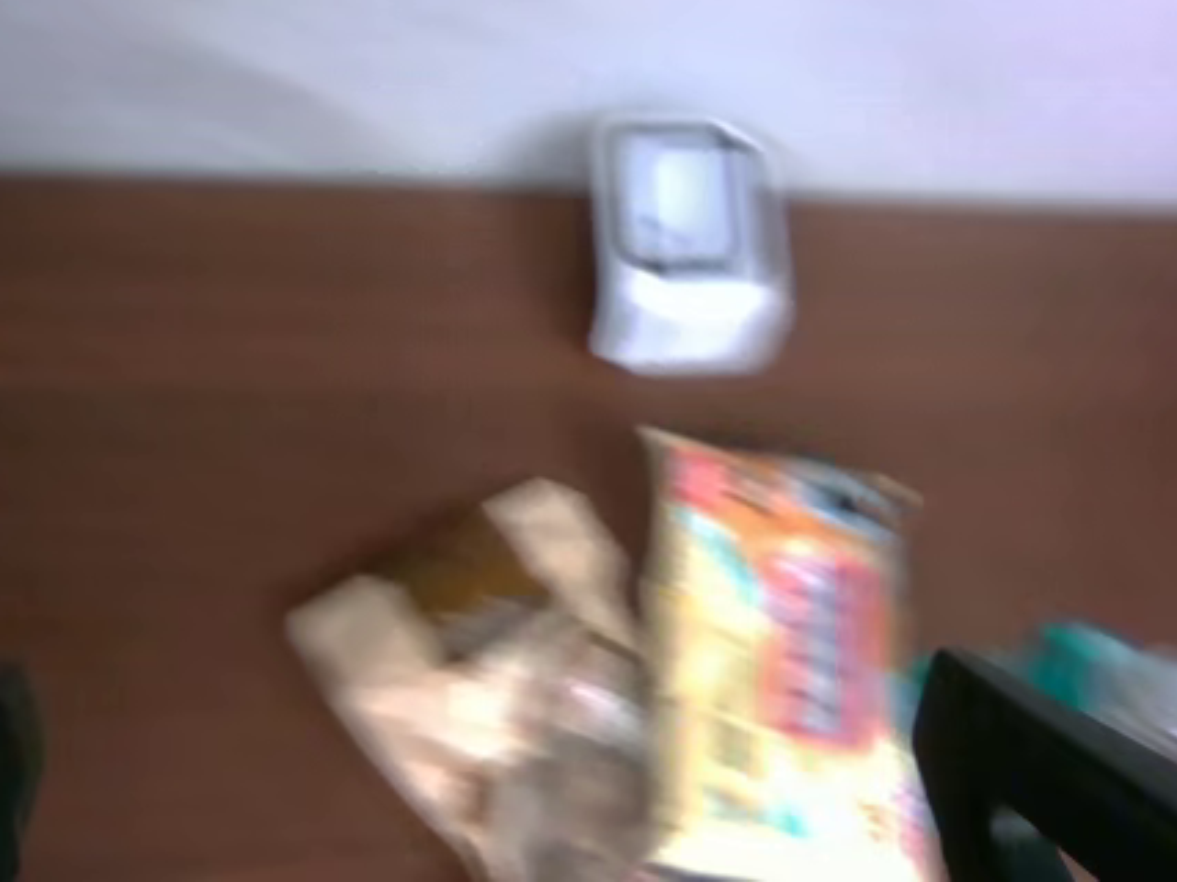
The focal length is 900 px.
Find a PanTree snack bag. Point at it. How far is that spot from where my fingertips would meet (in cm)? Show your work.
Where the fingertips would meet: pixel (474, 704), depth ≈ 9.5 cm
PanTree snack bag: pixel (786, 773), depth ≈ 39.4 cm
Forward = object depth − fingertip depth = 39.4 − 9.5 = 29.9 cm
Right of the fingertips ≈ 13.5 cm
Down from the fingertips ≈ 13.7 cm
Distance = √(forward² + right² + down²) = √(29.9² + 13.5² + 13.7²) = 35.6 cm
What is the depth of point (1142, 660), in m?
0.318
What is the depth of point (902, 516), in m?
0.506
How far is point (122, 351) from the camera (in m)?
0.510
